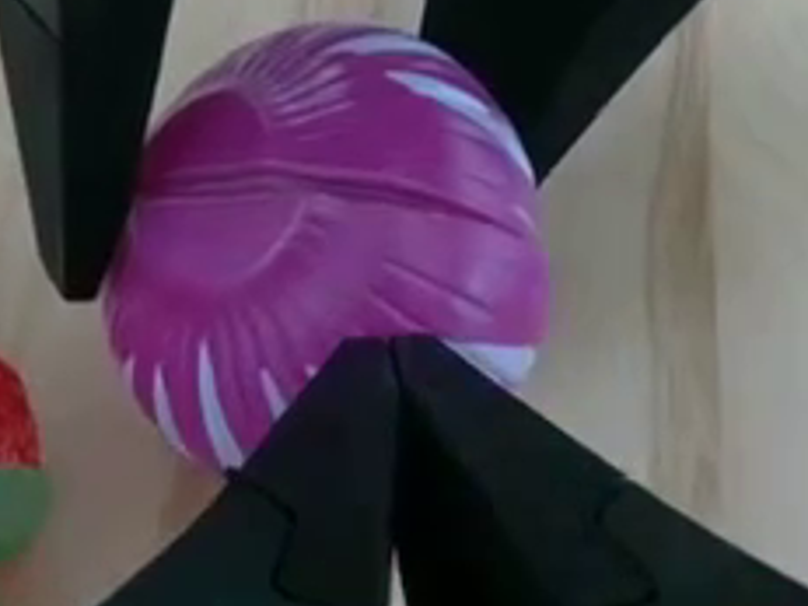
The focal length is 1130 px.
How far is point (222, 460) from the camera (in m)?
0.123
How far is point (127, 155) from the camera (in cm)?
12.1
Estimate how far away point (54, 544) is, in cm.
13.7
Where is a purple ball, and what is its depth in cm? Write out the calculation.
Position in the image: (334, 215)
Endpoints: (107, 292), (530, 168)
Apparent span = √((530 - 107)² + (292 - 168)²) = 441 px
True span ≈ 4.9 cm
Depth = focal length · true span / apparent span = 1130 · 4.9 / 441 = 12.6 cm
